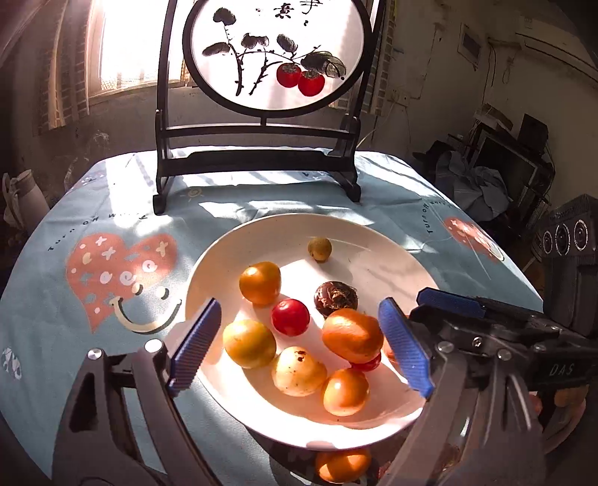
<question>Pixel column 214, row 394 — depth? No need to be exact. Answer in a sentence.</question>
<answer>Seen from the camera, pixel column 214, row 394 lies at a depth of 11 cm.</answer>
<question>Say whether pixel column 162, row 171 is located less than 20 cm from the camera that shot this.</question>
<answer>nope</answer>
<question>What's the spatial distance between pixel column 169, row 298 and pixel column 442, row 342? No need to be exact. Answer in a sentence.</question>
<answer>Between pixel column 169, row 298 and pixel column 442, row 342, the distance is 23 cm.</answer>
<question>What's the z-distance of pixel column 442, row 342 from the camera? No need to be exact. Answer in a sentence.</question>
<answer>From where the picture was taken, pixel column 442, row 342 is about 7 cm away.</answer>
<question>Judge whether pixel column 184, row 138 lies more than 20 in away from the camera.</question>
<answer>yep</answer>
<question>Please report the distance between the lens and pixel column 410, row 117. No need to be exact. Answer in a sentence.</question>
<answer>Pixel column 410, row 117 lies at roughly 106 cm from the camera.</answer>
